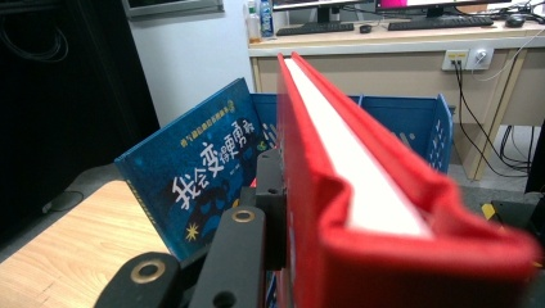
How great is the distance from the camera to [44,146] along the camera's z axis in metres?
1.46

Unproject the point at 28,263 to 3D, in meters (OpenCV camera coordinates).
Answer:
(-0.456, 0.207, 0.521)

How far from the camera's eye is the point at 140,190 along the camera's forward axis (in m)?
0.23

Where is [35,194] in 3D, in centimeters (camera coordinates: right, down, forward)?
(-125.8, 21.7, 147.3)

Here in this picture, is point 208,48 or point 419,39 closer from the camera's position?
point 419,39

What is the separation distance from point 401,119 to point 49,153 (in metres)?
1.78

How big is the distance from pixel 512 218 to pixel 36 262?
162.5 centimetres

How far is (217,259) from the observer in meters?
0.06

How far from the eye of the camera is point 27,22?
4.152ft

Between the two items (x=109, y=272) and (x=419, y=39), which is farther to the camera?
(x=419, y=39)

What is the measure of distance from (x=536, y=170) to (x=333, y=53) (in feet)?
3.24

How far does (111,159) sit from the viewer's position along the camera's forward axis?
6.022 ft

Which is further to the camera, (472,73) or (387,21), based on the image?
(387,21)

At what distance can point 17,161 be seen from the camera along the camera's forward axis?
135.9 centimetres

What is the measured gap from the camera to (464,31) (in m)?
1.22

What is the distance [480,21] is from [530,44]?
252 millimetres

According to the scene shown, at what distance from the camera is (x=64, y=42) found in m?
1.40

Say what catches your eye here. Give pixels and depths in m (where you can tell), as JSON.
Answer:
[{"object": "dark blue book", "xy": [193, 173], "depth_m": 0.284}, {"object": "red book", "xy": [359, 193]}]
